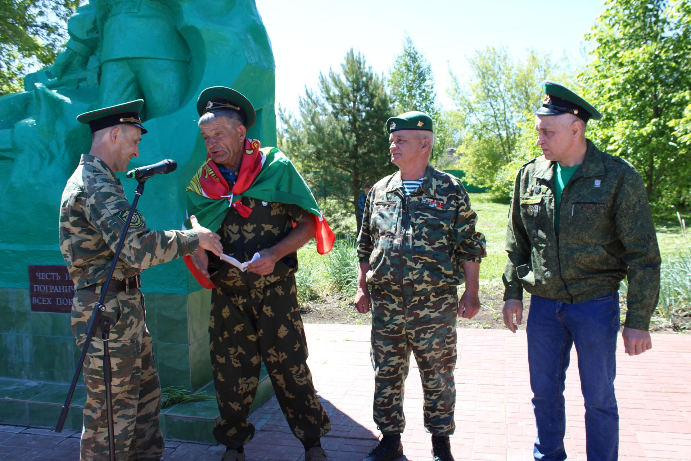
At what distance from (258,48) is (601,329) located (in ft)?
10.3

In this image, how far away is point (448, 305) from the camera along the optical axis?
2852 millimetres

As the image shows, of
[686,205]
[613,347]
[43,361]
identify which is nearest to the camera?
[613,347]

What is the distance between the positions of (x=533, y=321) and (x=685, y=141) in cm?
842

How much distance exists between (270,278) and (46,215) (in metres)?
2.29

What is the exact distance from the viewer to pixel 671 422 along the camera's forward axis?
11.1ft

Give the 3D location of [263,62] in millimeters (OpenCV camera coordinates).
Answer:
(-655, -1334, 3984)

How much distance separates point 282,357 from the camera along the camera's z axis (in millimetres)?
2879

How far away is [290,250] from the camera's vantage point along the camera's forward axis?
2.84 m

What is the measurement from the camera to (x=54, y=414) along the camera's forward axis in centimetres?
356

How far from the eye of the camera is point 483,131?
33.4 meters

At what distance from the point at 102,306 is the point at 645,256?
8.21 ft

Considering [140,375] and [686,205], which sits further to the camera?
[686,205]

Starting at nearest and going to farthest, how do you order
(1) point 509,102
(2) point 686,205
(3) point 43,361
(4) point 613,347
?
(4) point 613,347, (3) point 43,361, (2) point 686,205, (1) point 509,102

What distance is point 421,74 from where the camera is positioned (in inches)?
1043

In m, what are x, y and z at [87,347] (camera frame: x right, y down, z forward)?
(-1.14, 0.52, 2.22)

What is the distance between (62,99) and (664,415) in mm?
5127

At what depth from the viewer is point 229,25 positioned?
12.7 ft

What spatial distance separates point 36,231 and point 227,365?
2.22 metres

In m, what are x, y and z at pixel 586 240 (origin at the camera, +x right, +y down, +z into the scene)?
(1.18, 0.05, 2.45)

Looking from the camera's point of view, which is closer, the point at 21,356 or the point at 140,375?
the point at 140,375

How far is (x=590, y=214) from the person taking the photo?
7.96 ft

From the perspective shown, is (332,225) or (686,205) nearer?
(332,225)
